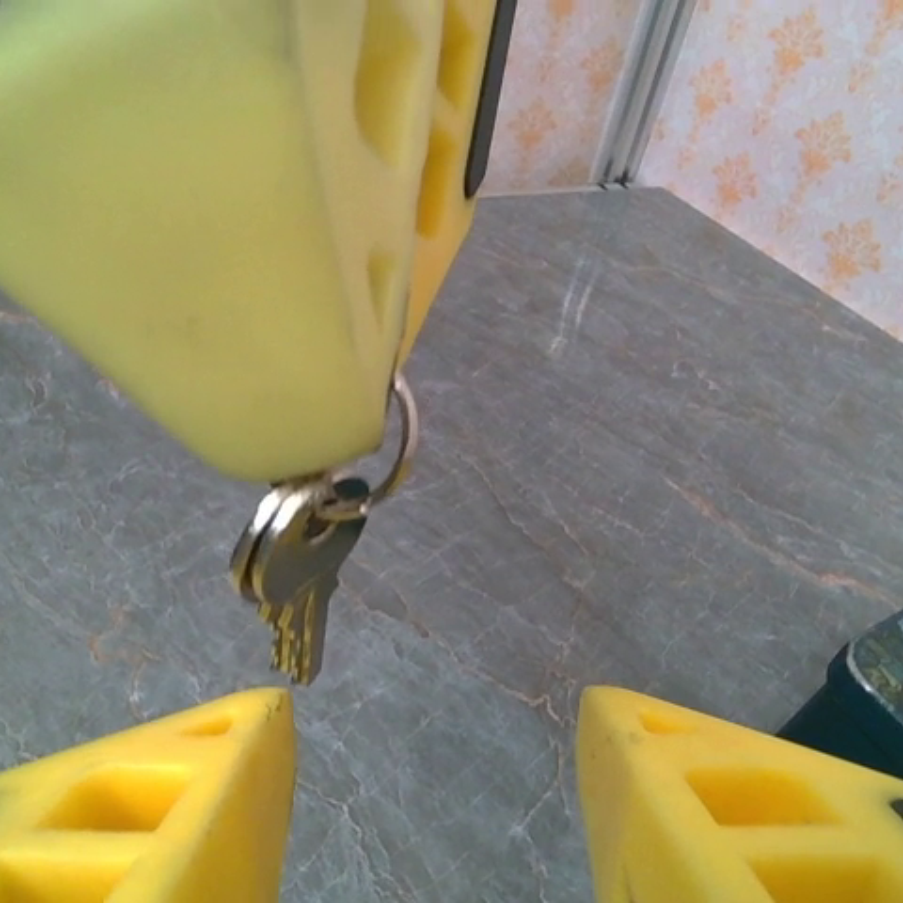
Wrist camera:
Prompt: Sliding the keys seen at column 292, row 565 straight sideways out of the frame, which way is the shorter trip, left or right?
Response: left

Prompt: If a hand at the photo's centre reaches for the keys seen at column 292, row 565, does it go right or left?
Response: left

